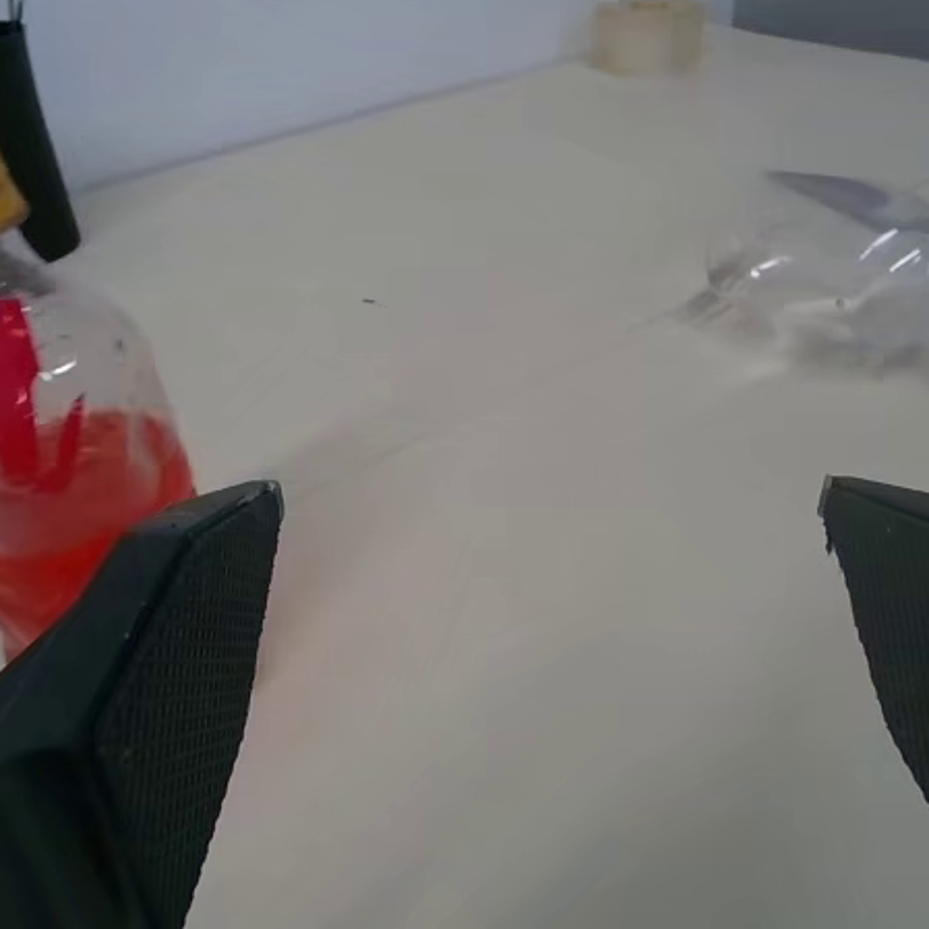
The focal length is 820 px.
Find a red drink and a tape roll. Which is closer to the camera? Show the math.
Red drink: pixel (23, 551), depth ≈ 17.3 cm
Tape roll: pixel (648, 34), depth ≈ 70.0 cm
Comparison: 17.3 < 70.0
Closer: red drink
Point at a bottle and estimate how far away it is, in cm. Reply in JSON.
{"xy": [19, 416], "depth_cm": 16.3}
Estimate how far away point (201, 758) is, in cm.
7.5
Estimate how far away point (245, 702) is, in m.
0.09
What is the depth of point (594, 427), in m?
0.31
